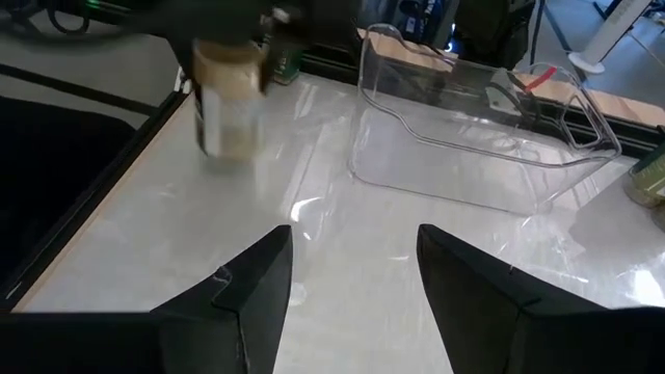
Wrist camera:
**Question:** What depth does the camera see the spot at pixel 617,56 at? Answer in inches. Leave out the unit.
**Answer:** 116

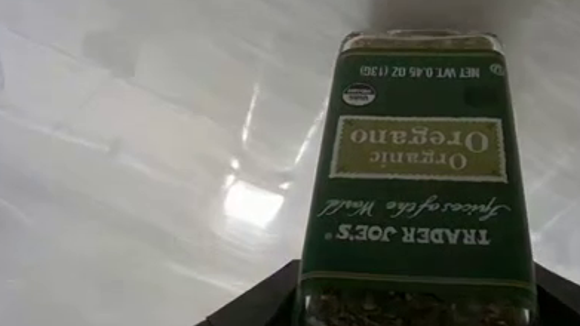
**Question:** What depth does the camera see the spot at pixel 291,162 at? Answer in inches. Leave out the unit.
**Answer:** 7

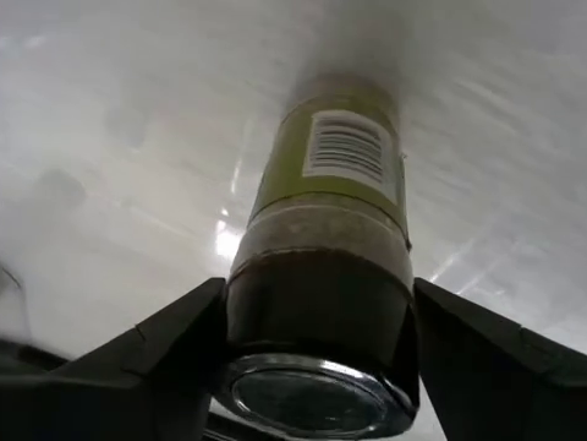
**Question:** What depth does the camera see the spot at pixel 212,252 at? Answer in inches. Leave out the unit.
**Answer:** 9

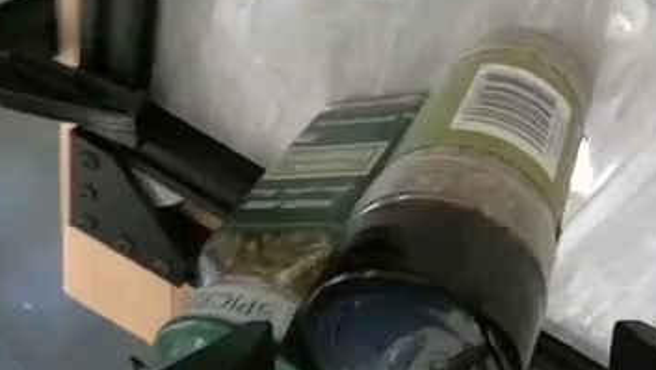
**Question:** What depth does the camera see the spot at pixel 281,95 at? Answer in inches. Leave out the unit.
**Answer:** 8

